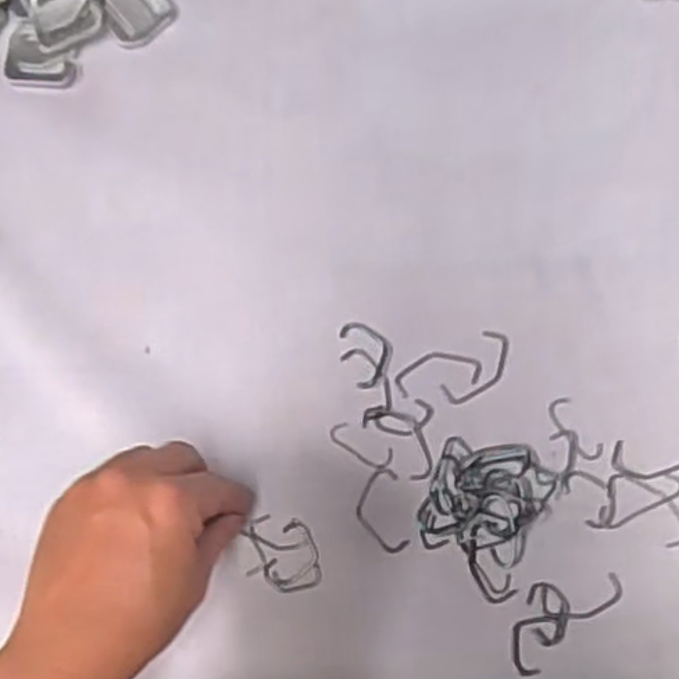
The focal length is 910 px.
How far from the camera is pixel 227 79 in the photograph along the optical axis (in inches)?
20.26

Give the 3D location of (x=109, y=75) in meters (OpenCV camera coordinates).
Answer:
(-0.125, -0.136, 0.523)

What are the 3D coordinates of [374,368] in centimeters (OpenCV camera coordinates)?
(1.7, 1.7, 46.7)

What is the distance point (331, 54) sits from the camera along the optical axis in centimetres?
51.1

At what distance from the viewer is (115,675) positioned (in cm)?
33.2

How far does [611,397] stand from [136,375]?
0.24 metres

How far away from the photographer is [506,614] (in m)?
0.43

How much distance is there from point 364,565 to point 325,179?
0.20 m

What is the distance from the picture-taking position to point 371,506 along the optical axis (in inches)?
17.72

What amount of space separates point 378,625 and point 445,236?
0.20m

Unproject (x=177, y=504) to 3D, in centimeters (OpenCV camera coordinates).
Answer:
(-6.5, 6.6, 35.2)

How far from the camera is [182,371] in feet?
1.58

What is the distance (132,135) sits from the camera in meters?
0.52

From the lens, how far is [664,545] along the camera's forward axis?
42.9 centimetres

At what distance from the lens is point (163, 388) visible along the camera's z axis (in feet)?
1.57

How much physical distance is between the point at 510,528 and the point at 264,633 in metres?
0.13

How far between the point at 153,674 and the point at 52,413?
0.488 ft
